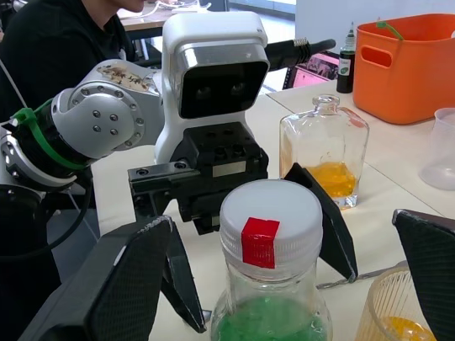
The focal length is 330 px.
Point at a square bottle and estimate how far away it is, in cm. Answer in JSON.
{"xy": [325, 160], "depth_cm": 38.0}
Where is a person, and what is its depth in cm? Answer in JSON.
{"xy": [66, 34], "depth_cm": 82.4}
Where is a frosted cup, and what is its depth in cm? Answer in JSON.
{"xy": [449, 147], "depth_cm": 42.7}
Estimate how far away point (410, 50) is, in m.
0.53
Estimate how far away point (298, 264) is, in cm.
11.3
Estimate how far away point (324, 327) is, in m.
0.16
